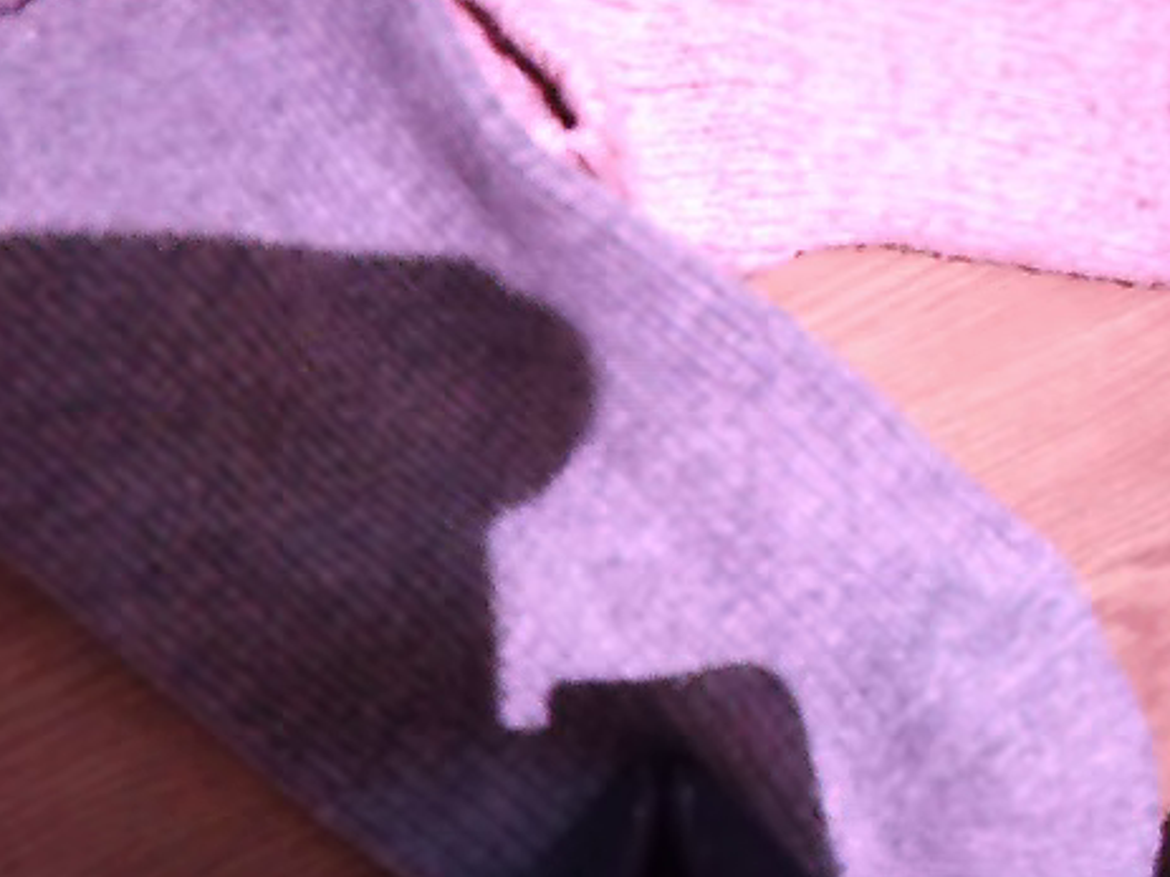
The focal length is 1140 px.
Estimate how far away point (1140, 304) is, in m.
0.162
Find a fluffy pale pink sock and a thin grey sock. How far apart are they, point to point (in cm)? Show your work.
Fluffy pale pink sock: at (1012, 79), depth ~ 15.1 cm
Thin grey sock: at (809, 509), depth ~ 13.2 cm
Offset across the image ~ 6.4 cm
Depth offset = 15.1 - 13.2 = 1.9 cm
Straight-line distance = sqrt(offset across the image**2 + depth offset**2) = sqrt(6.4**2 + 1.9**2) = 6.7 cm
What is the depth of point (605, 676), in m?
0.129
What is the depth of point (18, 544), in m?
0.120
